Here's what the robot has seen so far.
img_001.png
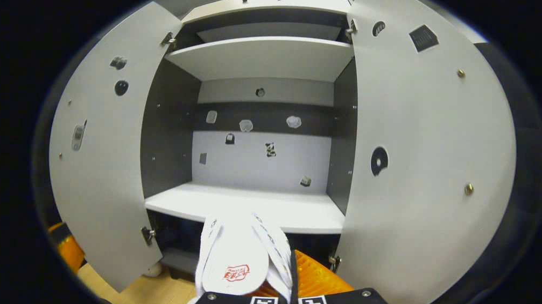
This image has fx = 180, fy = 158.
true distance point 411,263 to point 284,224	247 mm.
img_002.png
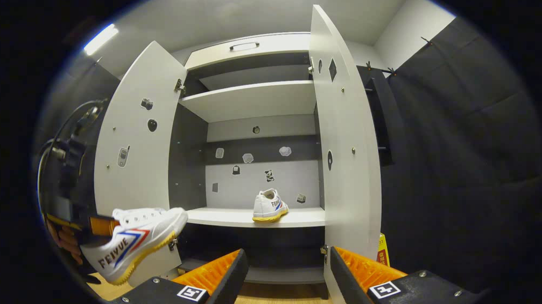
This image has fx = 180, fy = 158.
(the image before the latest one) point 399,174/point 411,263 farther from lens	Point 399,174.
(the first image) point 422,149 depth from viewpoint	111 mm.
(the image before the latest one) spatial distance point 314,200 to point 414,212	371 mm.
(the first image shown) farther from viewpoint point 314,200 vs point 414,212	Point 314,200.
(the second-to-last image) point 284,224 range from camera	303 mm.
